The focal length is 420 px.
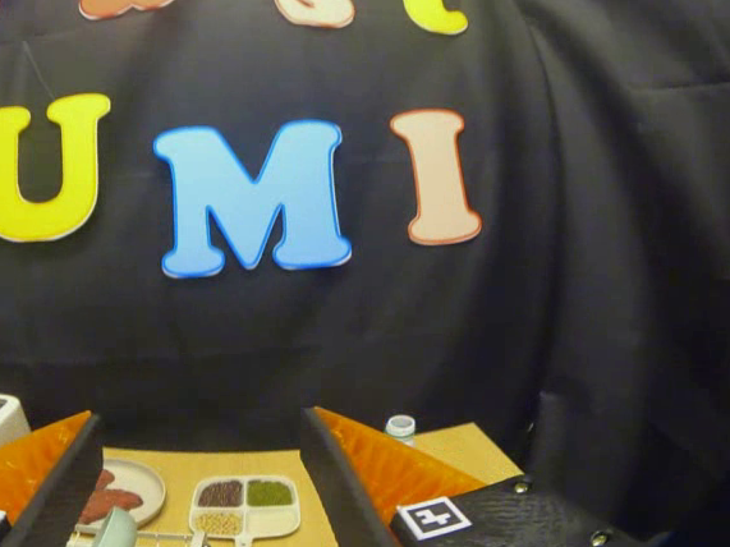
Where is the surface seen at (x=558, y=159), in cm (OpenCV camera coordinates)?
(46.4, -27.2, 85.0)

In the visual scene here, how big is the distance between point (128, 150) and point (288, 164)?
0.284m

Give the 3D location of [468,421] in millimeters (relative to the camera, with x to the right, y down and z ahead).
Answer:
(273, 389, 924)

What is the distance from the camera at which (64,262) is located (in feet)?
1.914

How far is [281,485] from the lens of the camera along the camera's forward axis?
1.863 feet

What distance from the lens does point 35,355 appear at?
579 mm

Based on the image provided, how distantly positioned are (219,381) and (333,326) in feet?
0.795

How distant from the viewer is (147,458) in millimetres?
594

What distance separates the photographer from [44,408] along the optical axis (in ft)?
1.957

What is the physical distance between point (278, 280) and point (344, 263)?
12.7 cm

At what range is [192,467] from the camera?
1.951 feet

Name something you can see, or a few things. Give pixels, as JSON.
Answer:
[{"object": "small bottle", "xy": [399, 428]}]

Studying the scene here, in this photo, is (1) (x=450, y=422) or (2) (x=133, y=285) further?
(1) (x=450, y=422)

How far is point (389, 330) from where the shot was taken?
82.2cm

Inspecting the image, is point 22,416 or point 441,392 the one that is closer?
point 22,416

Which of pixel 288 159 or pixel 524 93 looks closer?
pixel 288 159

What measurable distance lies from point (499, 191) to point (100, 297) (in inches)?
32.30

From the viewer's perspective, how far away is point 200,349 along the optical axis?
2.294 feet
